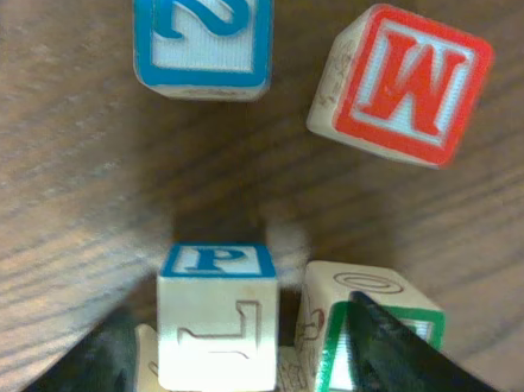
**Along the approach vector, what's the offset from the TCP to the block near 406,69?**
19mm

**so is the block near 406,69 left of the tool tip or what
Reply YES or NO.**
NO

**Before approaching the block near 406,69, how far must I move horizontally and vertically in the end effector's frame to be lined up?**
right by 40mm; up by 60mm

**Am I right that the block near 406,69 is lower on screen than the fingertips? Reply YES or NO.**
NO

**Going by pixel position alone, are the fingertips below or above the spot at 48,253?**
below

